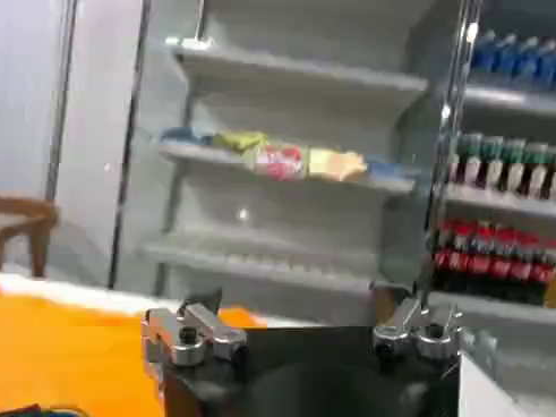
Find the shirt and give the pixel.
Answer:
[26, 339]

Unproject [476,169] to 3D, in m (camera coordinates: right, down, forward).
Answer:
(0.627, -0.123, 1.164)

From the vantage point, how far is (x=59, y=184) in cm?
200.4

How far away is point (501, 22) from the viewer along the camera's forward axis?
1211 mm

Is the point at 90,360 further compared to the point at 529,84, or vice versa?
the point at 529,84

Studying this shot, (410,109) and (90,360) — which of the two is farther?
(410,109)

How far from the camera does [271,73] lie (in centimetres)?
125.8

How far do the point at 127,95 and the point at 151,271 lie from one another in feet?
3.161

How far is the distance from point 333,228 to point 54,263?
4.975ft

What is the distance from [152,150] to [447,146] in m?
1.000

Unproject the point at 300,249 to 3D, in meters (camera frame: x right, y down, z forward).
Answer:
(0.085, 0.155, 1.402)

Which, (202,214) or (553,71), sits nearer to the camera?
(553,71)

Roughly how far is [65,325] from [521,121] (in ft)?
4.639

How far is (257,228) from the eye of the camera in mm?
1479

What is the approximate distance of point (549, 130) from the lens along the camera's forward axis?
1.242 meters

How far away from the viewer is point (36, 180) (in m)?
2.017

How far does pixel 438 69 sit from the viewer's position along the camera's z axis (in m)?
1.254

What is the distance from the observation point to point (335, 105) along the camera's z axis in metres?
1.367
